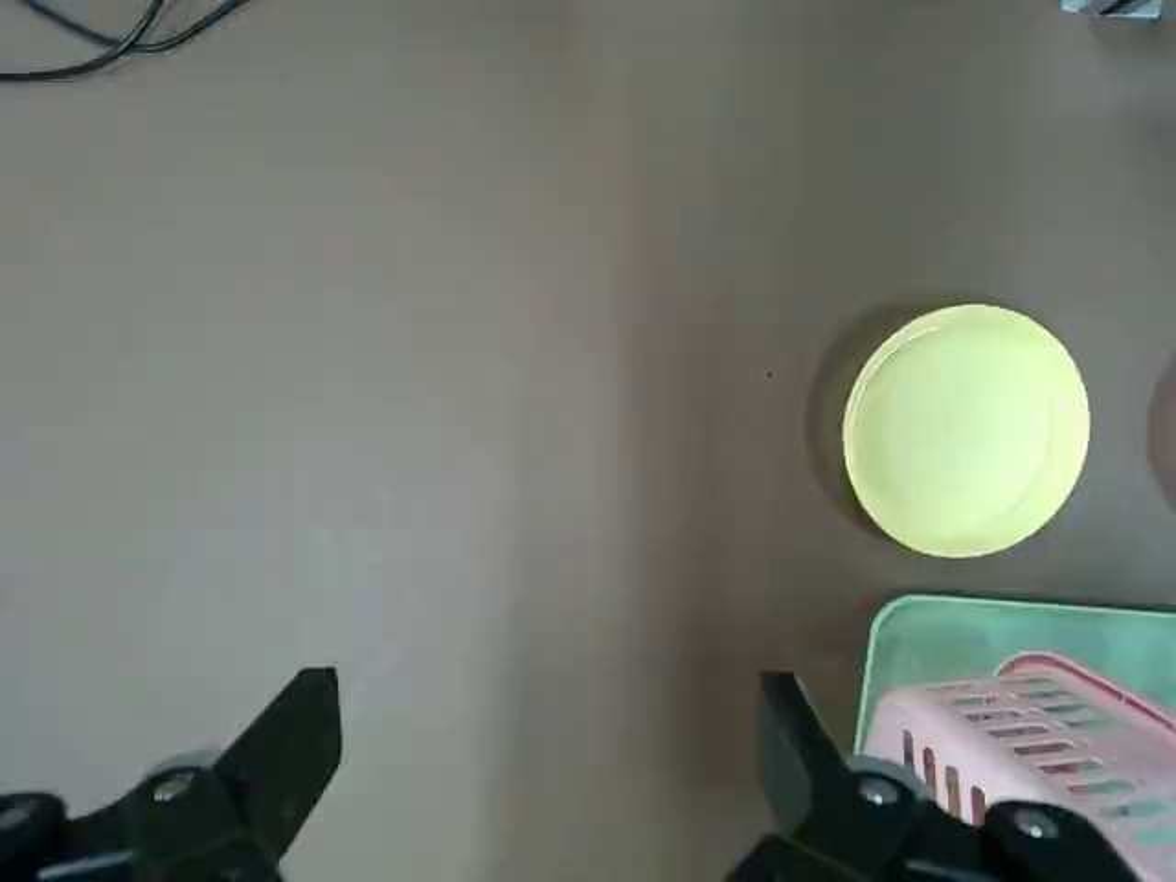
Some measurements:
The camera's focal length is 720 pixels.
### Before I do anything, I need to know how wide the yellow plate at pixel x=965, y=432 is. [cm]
around 18.5 cm

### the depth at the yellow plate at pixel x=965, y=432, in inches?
around 20.9 in

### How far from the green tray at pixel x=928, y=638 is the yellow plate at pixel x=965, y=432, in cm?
around 16.1 cm

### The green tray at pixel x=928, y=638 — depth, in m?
around 0.548 m

